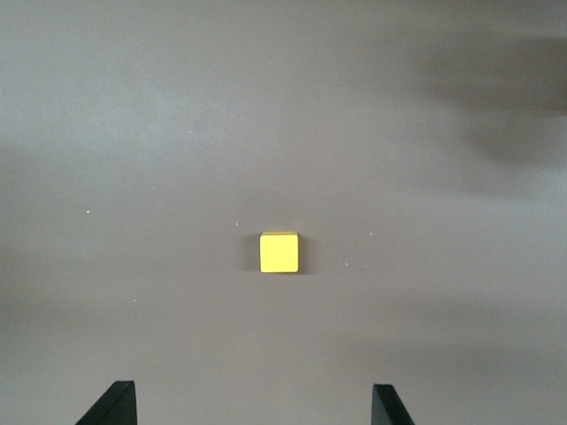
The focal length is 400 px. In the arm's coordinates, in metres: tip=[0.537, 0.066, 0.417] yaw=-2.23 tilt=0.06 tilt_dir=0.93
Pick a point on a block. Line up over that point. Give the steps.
Block: pixel (278, 245)
Going straight down, the gripper lands at: (291, 259)
Gap right in the picture ≈ -0.018 m
Gap up in the picture ≈ 0.019 m
Picture right, in the arm's axes = (cos(yaw), sin(yaw)) = (cos(-2.23), sin(-2.23)) = (-0.612, -0.790)
Picture up, in the arm's axes = (-sin(yaw), cos(yaw)) = (0.790, -0.612)
Move = gap right * picture right + gap up * picture up = -0.018 * (-0.612, -0.790) + 0.019 * (0.790, -0.612) = (0.026, 0.003) m
Target = tip + move = (0.537, 0.066) + (0.026, 0.003) = (0.563, 0.069) m
Length of the move = sqrt(0.026^2 + 0.003^2) = 0.026 m
Lined up to begin with (within 0.02 m)? 0.026 >= 0.02, so no
